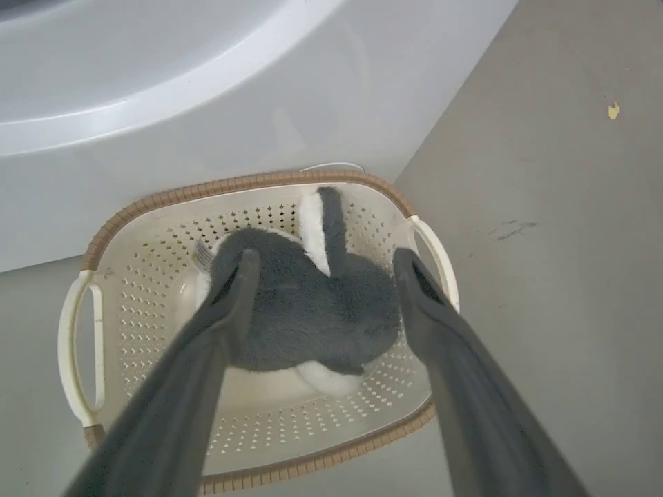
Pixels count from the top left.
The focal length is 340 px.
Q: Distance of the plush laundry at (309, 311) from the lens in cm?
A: 31.2 cm.
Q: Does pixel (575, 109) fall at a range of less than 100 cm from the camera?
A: Yep.
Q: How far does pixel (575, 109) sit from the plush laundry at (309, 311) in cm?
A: 62.7 cm.
